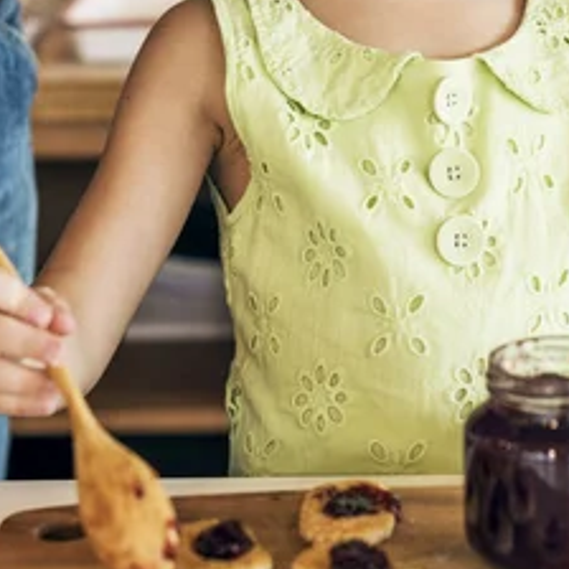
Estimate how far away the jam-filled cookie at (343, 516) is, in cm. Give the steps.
Endpoints: (298, 513), (401, 512)
True size ≈ 6.1 cm
Size in the image = sqrt((401 - 298)^2 + (513 - 512)^2) = 103 px
Focal length ≈ 2170 px
Distance from the camera = focal length * true size / size in the image = 2170 * 6.1 / 103 = 128.5 cm
